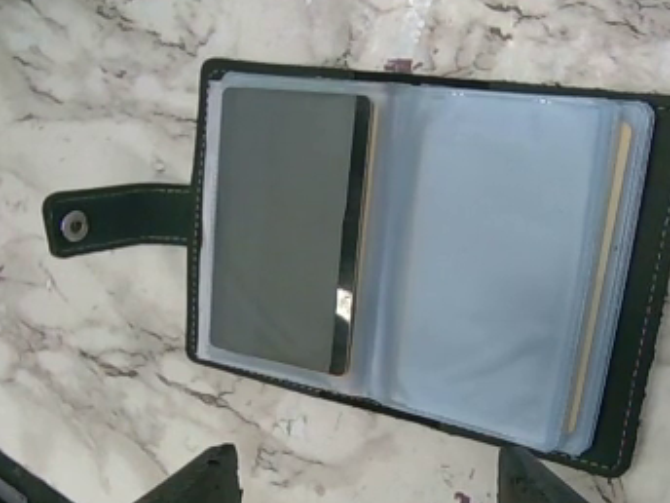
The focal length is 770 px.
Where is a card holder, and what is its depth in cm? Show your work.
Pixel: (439, 252)
Opposite edges: (388, 413), (455, 80)
Apparent span = √((455 − 388)² + (413 − 80)²) = 340 px
Actual span ≈ 10.0 cm
Depth = focal length × actual span / apparent span = 770 × 10.0 / 340 = 22.6 cm
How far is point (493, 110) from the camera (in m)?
0.205
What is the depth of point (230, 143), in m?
0.246
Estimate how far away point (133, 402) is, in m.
0.299
